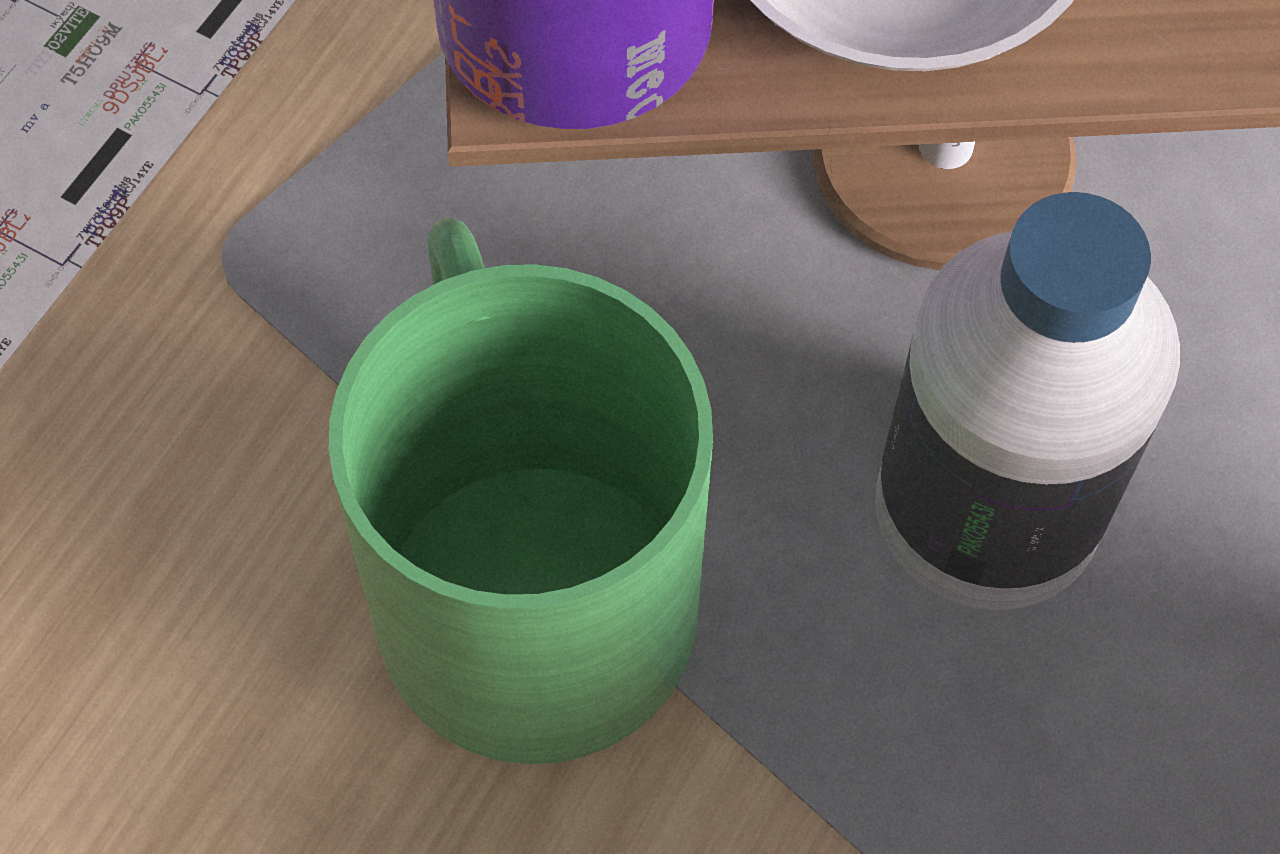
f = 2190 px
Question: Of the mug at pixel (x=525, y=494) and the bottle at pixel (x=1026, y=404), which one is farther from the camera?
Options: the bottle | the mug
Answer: the mug

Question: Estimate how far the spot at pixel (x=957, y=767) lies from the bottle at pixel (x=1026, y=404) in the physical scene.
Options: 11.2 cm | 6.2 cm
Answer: 11.2 cm

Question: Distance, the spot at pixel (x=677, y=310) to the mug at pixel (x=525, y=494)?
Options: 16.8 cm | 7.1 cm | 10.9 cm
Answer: 7.1 cm

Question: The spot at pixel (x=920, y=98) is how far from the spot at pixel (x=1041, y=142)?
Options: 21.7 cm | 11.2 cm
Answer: 11.2 cm

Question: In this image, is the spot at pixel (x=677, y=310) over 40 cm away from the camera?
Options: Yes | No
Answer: Yes

